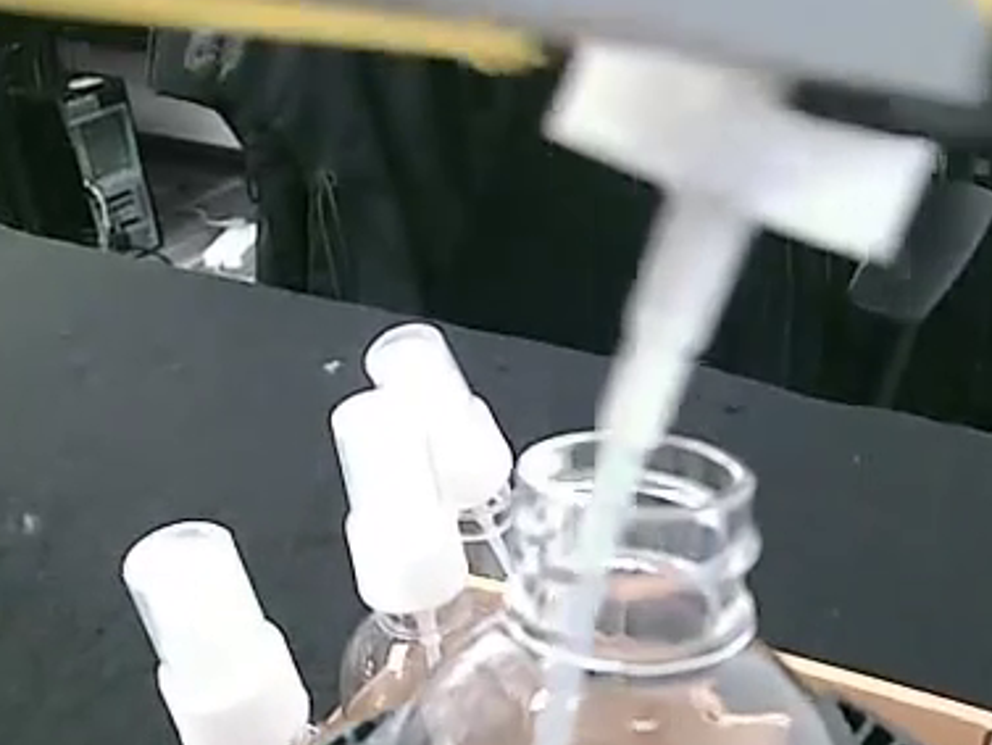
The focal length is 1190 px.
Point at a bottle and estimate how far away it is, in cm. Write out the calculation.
Pixel: (230, 677)
Opposite edges: (161, 690), (296, 666)
Apparent size = √((296 - 161)² + (690 - 666)²) = 137 px
Actual size ≈ 2.3 cm
Depth = focal length · actual size / apparent size = 1190 · 2.3 / 137 = 20.0 cm
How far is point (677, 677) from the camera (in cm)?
10.2
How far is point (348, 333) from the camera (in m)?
0.501
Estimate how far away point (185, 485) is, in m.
0.423
